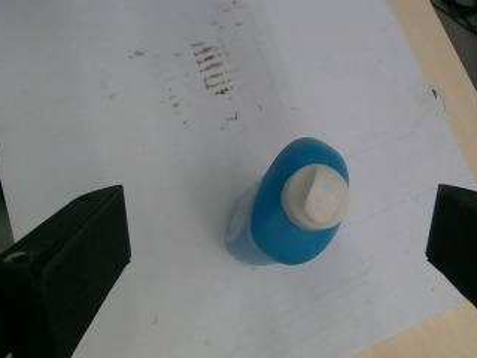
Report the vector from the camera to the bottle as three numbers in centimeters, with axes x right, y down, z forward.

(2.1, 1.6, 16.1)

